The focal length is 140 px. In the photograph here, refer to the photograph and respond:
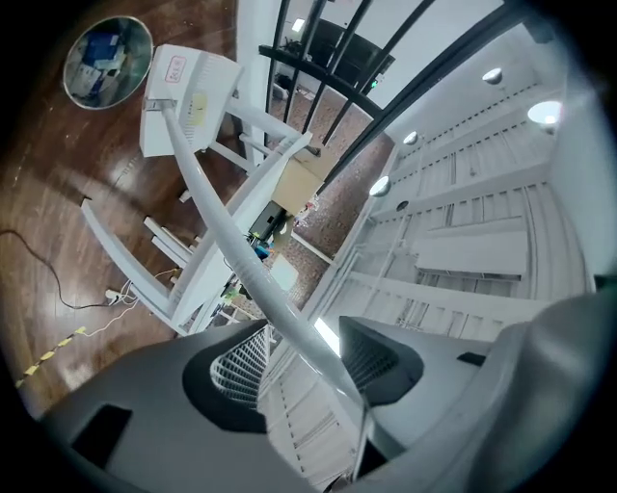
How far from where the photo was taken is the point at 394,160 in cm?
472.0

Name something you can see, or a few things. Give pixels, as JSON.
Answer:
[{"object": "railing", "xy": [318, 67]}, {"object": "white dustpan handle", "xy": [222, 221]}]

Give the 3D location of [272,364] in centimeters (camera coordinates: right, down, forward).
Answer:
(-102.3, 334.6, 334.9)

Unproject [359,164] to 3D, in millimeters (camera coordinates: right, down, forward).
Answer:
(1635, -2652, 4282)

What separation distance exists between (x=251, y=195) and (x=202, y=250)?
0.707ft

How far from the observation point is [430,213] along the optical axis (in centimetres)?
249.0

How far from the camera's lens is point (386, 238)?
3.45 metres

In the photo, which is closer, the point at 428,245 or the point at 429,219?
the point at 428,245

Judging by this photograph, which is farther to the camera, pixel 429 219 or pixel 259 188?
pixel 429 219

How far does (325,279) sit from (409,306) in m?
2.21

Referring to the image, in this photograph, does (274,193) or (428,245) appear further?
(428,245)

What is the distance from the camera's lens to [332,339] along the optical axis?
2.04 meters

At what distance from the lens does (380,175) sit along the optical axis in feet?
14.99

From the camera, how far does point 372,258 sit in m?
3.40

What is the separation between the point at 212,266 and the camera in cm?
41.3

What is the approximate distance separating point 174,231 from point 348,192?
4163 mm

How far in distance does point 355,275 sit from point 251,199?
308.6 centimetres

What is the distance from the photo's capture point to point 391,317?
2.05 metres
